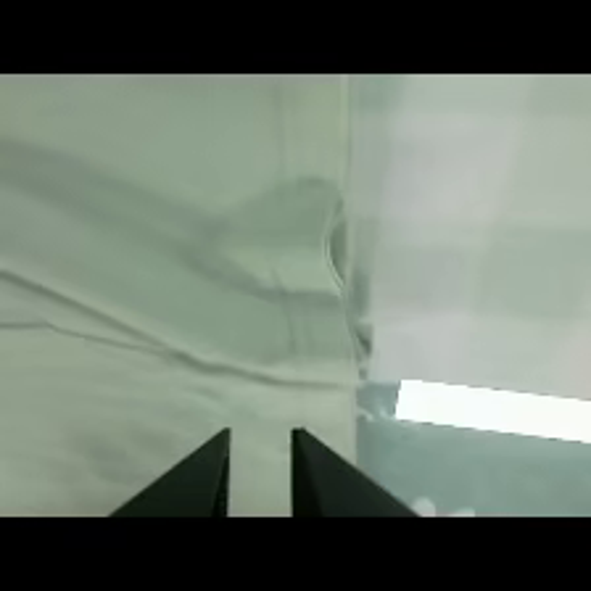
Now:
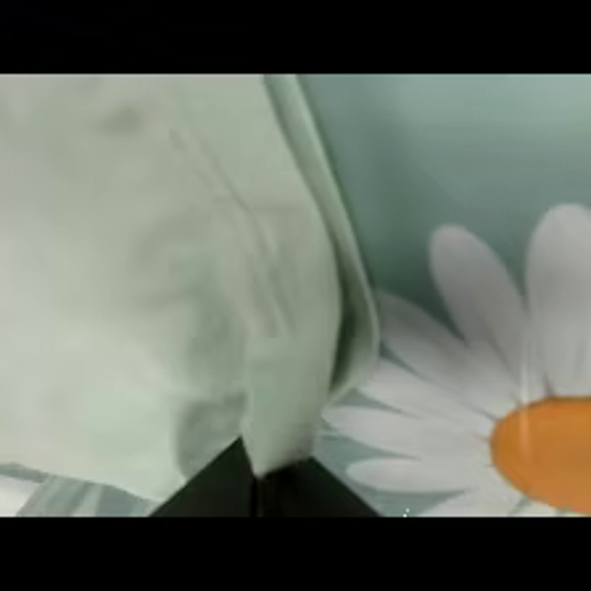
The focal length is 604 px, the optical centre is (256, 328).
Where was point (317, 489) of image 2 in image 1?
on the gripper
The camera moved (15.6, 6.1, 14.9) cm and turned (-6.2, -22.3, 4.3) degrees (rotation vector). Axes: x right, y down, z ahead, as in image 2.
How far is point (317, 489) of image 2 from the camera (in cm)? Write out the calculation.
Same point in image 1: it moves with the camera, so can't triangulate
Depth ≈ 14.3 cm
